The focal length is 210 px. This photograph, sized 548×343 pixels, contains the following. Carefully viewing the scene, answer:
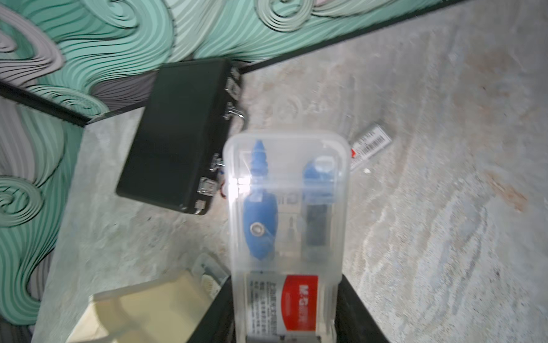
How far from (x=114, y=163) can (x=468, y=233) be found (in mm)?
754

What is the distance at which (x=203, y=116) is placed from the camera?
40.6cm

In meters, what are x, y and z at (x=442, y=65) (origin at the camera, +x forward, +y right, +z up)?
(0.341, 0.288, 0.168)

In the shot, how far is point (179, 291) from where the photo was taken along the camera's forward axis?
0.35 m

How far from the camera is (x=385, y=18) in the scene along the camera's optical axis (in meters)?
0.41

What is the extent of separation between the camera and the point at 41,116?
2.078 ft

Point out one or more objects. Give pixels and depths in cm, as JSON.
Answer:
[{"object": "bench", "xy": [461, 178], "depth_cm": 29.0}]

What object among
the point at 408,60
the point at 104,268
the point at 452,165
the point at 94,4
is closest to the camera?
the point at 452,165

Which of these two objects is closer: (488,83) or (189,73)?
(488,83)

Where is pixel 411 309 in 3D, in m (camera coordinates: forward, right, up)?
(0.272, 0.183, -0.171)

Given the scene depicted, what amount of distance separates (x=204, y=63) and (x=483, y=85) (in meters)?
0.50

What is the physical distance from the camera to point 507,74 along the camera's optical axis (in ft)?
1.00

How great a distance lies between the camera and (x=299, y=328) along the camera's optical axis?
3.05 inches

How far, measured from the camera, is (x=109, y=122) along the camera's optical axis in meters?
0.63

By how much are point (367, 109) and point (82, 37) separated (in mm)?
617

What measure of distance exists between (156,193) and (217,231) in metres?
0.13

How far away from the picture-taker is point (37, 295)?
0.56m

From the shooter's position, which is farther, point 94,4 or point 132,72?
point 132,72
